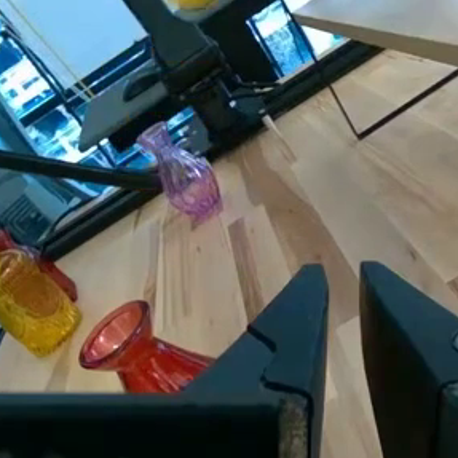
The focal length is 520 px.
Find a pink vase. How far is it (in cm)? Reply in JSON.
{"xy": [189, 181], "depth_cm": 58.2}
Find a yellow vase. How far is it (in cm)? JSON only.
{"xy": [11, 289], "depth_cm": 50.6}
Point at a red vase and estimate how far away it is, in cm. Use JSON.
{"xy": [157, 367], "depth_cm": 26.7}
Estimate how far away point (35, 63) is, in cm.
332.3
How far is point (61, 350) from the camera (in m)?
0.516
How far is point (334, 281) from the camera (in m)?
0.377
